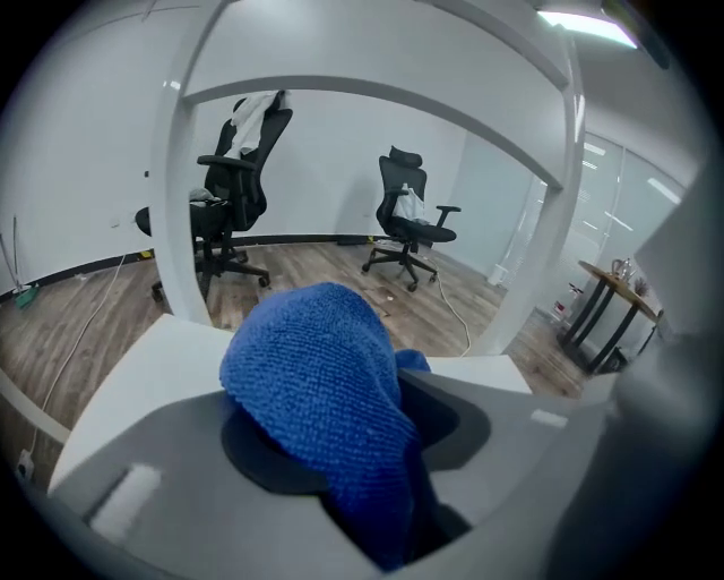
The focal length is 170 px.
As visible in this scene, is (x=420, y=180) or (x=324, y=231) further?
(x=324, y=231)

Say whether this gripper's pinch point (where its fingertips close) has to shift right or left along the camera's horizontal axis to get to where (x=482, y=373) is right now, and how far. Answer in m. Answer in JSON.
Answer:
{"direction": "right", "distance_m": 0.121}

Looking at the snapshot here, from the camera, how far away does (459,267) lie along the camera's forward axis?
210.5 cm

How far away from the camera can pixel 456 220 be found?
2.32 meters

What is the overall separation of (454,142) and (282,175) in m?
2.52

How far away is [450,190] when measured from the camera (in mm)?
2342

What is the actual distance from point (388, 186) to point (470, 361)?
59.47 inches

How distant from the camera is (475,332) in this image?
920 mm

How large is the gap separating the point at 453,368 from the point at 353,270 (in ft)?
3.98

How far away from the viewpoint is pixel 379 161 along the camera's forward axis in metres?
1.31

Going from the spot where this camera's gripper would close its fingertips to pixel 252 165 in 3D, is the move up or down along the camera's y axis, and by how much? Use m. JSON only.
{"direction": "up", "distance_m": 0.525}

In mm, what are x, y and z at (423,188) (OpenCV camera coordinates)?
(644, -958, 1473)

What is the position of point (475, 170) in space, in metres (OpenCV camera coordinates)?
(1.742, -1.717, 1.933)

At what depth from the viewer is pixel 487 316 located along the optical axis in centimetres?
112.0

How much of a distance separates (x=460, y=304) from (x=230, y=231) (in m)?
1.51

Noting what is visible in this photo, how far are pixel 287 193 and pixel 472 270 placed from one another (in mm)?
2485

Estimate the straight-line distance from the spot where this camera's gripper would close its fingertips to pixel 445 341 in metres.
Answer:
0.86

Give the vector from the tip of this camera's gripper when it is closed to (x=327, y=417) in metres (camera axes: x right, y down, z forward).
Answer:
(-0.020, 0.000, -0.051)

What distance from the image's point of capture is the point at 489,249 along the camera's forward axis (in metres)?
1.99

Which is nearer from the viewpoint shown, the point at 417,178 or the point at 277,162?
the point at 277,162

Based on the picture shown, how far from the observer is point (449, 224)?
7.945 ft

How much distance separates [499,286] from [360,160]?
227.0 centimetres

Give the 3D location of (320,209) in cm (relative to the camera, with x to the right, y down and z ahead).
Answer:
(-37.5, -79.0, 162.7)

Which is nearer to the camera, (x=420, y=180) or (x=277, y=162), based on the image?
(x=277, y=162)

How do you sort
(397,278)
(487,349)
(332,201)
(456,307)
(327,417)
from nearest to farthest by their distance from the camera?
(327,417)
(487,349)
(456,307)
(397,278)
(332,201)

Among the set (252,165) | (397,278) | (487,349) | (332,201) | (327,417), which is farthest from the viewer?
(332,201)

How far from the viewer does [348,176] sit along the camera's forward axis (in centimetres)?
158.9
